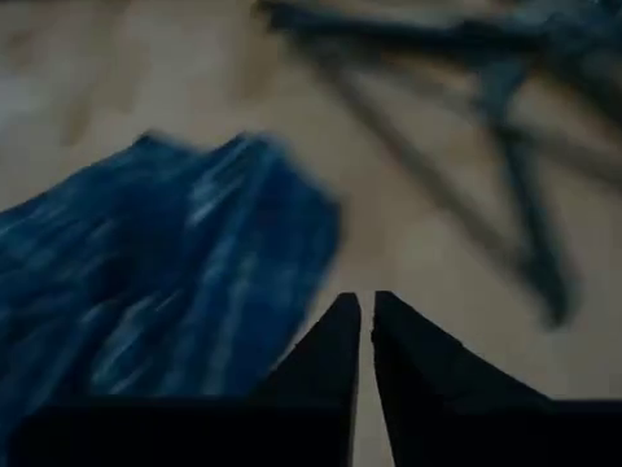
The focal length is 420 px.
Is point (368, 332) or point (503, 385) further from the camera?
point (368, 332)

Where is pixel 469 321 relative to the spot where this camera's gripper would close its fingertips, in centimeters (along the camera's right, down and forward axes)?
(8.6, 3.7, 15.3)

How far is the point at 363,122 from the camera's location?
0.369m

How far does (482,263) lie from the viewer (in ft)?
0.931

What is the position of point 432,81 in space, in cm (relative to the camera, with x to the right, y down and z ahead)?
(11.4, -14.3, 39.1)

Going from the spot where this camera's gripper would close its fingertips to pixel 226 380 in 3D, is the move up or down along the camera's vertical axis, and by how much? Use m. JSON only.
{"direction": "down", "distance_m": 0.068}

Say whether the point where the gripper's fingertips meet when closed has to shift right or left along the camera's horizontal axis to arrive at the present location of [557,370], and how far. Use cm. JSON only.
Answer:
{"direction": "right", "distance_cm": 13.2}

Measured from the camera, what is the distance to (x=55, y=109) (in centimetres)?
41.4

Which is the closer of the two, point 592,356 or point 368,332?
point 368,332

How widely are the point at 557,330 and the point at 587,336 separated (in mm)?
17

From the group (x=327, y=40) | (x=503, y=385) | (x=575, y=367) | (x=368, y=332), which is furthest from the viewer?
(x=327, y=40)

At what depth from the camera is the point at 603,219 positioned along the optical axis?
0.293 meters

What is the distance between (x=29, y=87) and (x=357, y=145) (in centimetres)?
34.7

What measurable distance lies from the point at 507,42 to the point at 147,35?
38.5cm

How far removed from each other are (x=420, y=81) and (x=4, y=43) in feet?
1.534

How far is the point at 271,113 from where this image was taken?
0.385 metres

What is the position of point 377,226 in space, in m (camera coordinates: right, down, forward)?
(0.049, -0.005, 0.308)

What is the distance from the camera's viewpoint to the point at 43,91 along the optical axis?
43.2 centimetres

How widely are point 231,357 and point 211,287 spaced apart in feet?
0.161

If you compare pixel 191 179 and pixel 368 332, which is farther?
pixel 191 179

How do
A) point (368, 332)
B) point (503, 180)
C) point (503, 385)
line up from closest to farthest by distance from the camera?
point (503, 385), point (368, 332), point (503, 180)

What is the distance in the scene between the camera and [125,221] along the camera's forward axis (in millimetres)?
305

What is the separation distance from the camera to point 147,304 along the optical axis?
278 mm

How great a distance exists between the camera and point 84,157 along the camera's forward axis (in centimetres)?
37.4

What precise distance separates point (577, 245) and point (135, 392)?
11.90 inches

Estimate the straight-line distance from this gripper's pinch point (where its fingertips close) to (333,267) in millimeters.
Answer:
182

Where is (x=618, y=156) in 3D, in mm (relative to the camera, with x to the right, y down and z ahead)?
(244, -61, 323)
